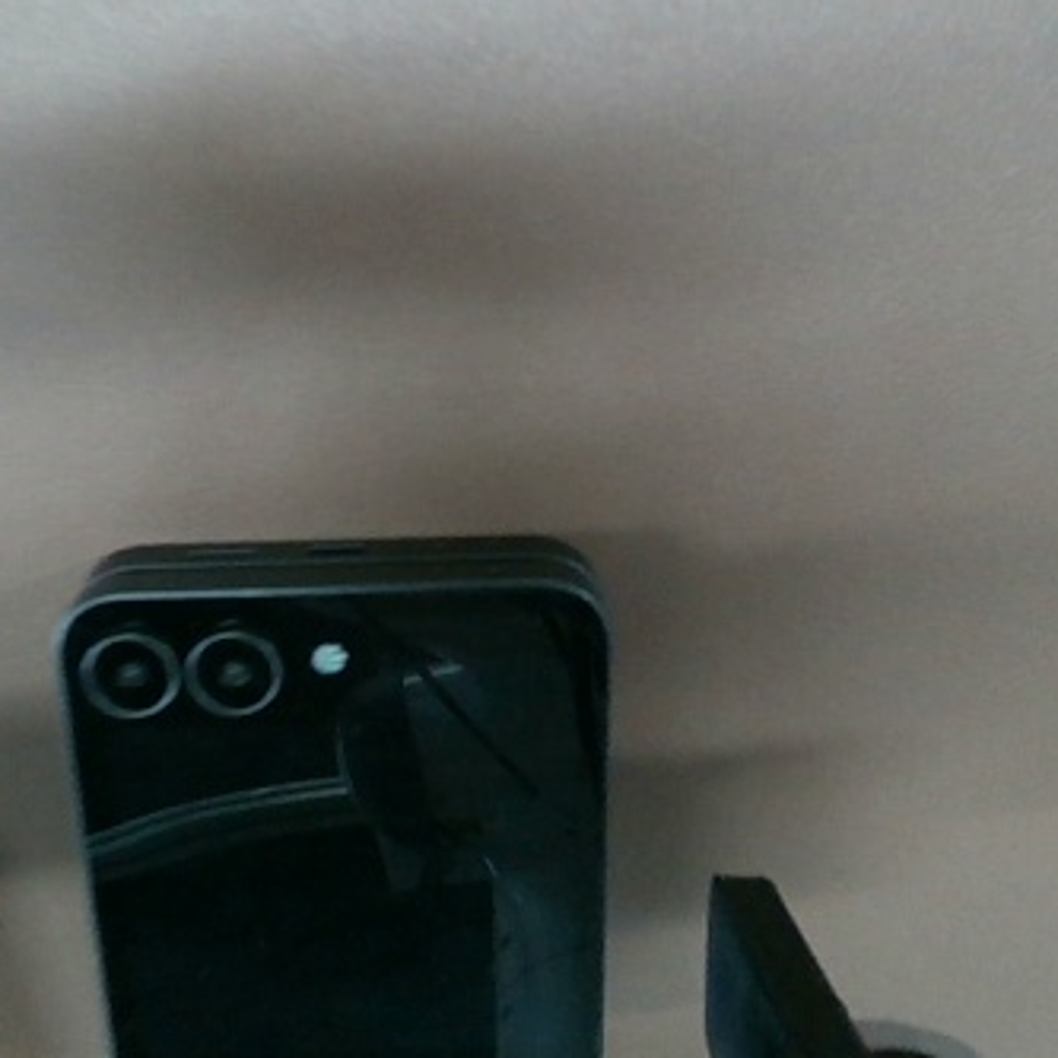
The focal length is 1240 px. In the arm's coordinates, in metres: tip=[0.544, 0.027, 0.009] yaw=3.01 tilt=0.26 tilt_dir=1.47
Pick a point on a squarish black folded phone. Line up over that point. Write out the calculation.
Squarish black folded phone: at (338, 814)
Spot straight below the gripper: (349, 889)
Gap right in the picture ~ -0.002 m
Gap up in the picture ~ 0.012 m
Picture right, in the arm's axes = (cos(yaw), sin(yaw)) = (cos(3.01), sin(3.01)) = (-0.991, 0.131)
Picture up, in the arm's axes = (-sin(yaw), cos(yaw)) = (-0.131, -0.991)
Move = gap right * picture right + gap up * picture up = -0.002 * (-0.991, 0.131) + 0.012 * (-0.131, -0.991) = (0.000, -0.012) m
New position = tip + move = (0.544, 0.027) + (0.000, -0.012) = (0.544, 0.015) m
Distance to move = sqrt(0.000**2 + (-0.012)**2) = 0.012 m
Lined up before the move (within 0.02 m)? 0.012 < 0.02, so yes
